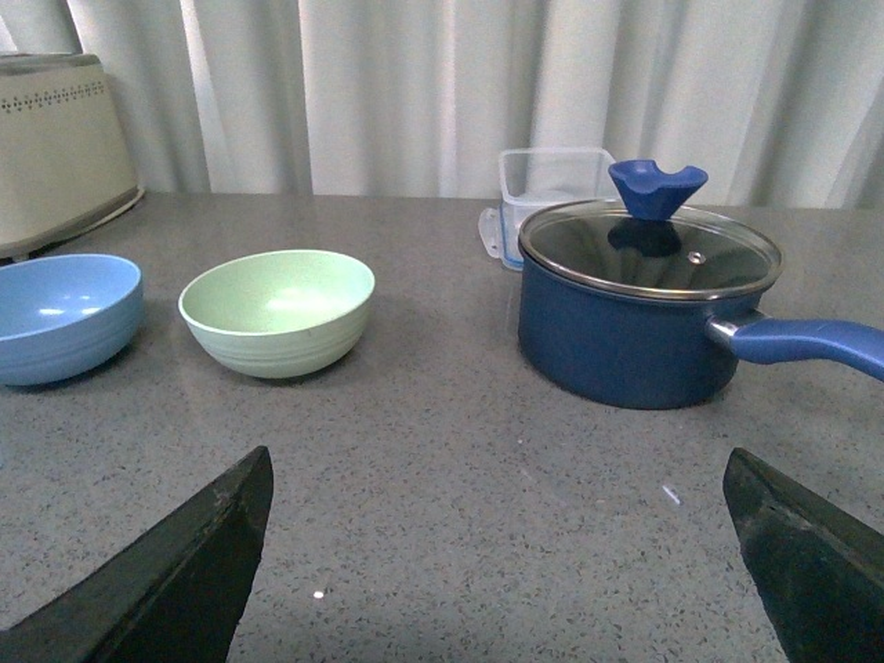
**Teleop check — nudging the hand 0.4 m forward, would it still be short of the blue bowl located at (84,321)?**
no

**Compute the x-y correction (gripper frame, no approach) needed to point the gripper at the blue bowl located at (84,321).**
left 0.240 m, down 0.098 m

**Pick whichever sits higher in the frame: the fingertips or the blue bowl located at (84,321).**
the blue bowl located at (84,321)

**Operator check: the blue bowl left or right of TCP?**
left

